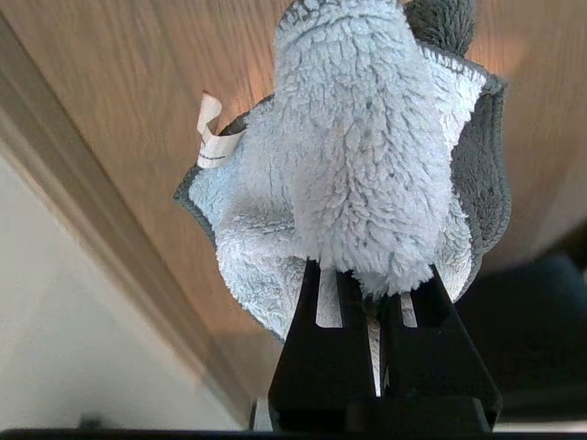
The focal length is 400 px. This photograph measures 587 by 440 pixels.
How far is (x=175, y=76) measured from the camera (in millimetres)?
354

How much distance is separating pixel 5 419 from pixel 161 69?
1.010 ft

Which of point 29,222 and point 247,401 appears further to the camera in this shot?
point 247,401

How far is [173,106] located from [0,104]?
0.124m

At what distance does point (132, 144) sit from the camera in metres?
0.410

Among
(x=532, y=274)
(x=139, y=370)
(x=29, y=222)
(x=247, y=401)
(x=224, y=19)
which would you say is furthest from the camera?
(x=247, y=401)

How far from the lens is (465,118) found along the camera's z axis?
11.7cm

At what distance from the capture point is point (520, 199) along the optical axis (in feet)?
1.470

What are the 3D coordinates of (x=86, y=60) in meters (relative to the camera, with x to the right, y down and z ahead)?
(-0.170, -0.132, 0.346)

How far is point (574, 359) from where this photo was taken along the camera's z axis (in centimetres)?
31.9

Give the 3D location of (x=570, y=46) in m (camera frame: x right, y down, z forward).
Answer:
(0.231, -0.145, 0.315)

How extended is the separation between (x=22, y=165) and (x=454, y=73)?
353mm

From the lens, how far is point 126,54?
0.341 metres

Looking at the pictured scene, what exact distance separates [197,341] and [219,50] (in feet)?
1.575

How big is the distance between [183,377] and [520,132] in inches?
22.45

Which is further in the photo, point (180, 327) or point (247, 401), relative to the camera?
point (247, 401)

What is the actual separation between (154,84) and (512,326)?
0.412 metres

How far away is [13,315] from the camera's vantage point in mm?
341

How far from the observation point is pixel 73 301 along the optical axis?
411mm

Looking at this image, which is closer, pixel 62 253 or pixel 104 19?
pixel 104 19

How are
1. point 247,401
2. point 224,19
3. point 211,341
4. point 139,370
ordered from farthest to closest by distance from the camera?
point 247,401
point 211,341
point 139,370
point 224,19

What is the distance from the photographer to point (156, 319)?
54.7cm

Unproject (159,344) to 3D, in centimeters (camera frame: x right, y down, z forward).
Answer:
(-18.5, 17.3, 56.6)
